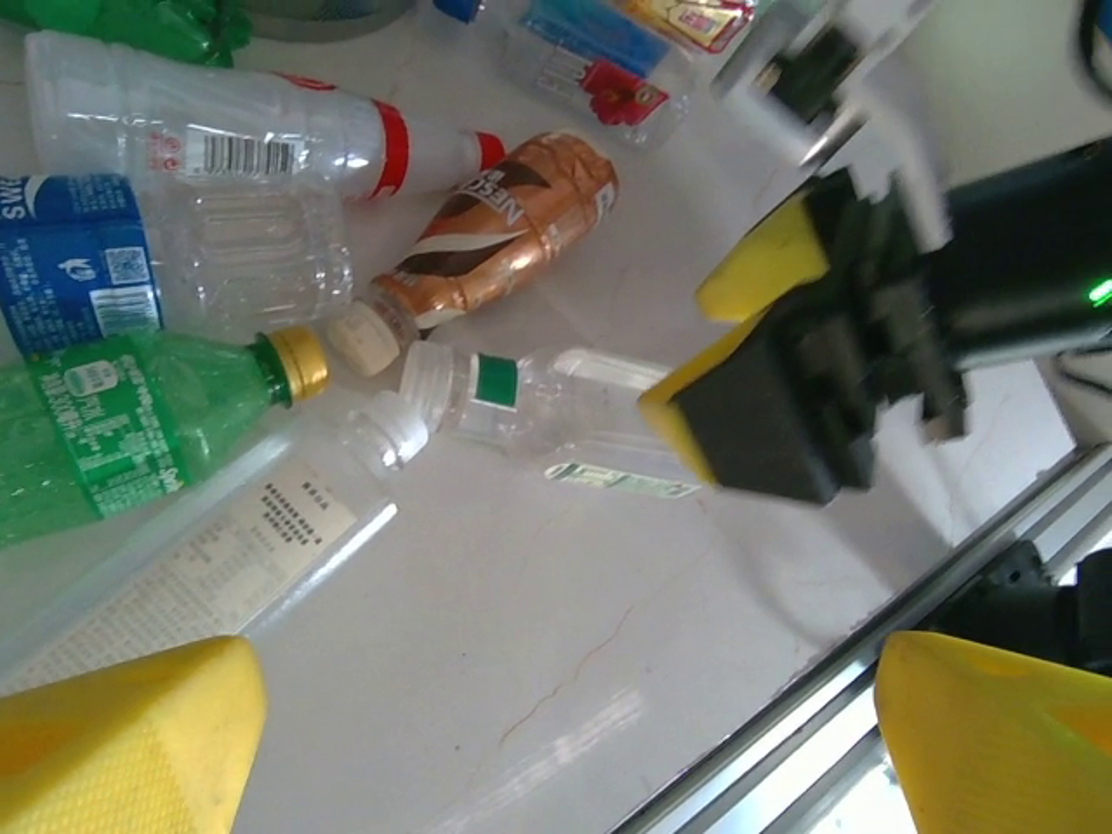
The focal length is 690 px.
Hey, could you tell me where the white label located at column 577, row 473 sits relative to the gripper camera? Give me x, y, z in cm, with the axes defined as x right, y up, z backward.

(1.0, -2.7, -33.0)

